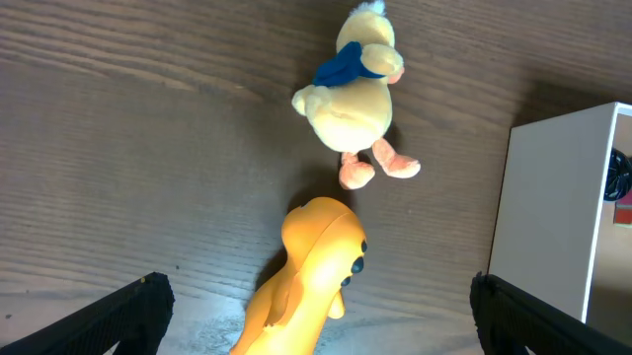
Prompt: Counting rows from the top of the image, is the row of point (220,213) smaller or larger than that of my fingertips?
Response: smaller

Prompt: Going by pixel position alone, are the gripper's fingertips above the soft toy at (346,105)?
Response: no

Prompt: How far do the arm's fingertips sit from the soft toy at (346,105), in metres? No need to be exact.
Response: 0.17

